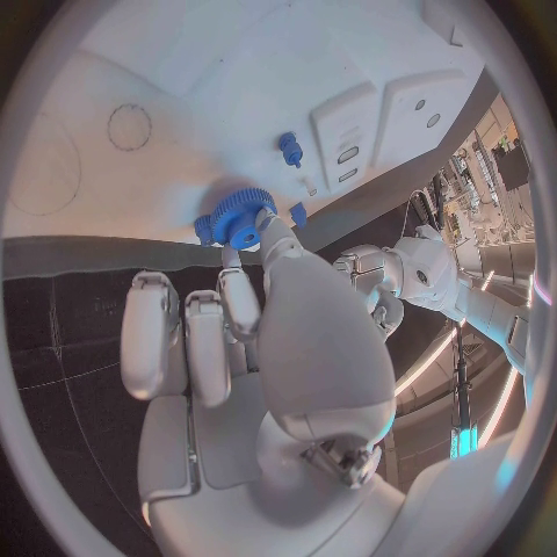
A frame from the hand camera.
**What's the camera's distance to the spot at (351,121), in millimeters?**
~90 millimeters.

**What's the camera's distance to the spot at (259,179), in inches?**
~5.2 inches.

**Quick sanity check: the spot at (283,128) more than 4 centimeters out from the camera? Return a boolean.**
True

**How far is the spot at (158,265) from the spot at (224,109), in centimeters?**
~18.9 centimeters.

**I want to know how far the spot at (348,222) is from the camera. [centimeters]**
~41.4 centimeters.

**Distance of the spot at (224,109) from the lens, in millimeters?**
~64 millimeters.

